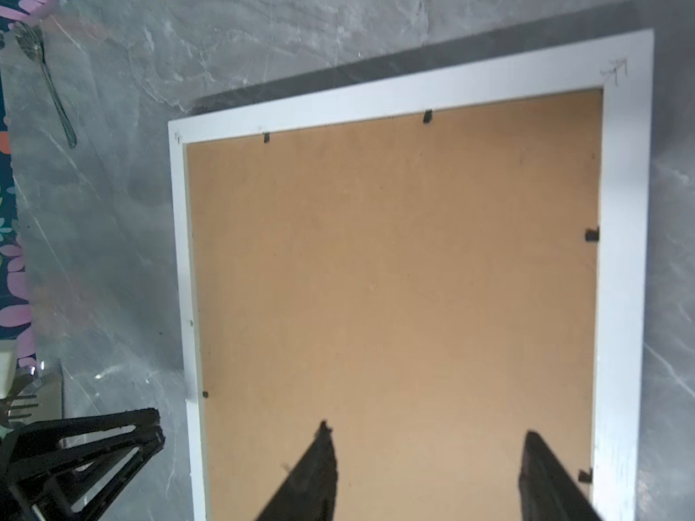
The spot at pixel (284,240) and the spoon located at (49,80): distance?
Approximately 45.2 centimetres.
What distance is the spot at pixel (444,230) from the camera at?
Approximately 19.8 centimetres.
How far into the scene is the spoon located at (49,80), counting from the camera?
Approximately 53.4 centimetres.
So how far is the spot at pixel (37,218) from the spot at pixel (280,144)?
Approximately 49.7 centimetres.
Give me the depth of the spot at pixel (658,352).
Approximately 15.4 centimetres.
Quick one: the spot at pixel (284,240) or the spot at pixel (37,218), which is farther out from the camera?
The spot at pixel (37,218).
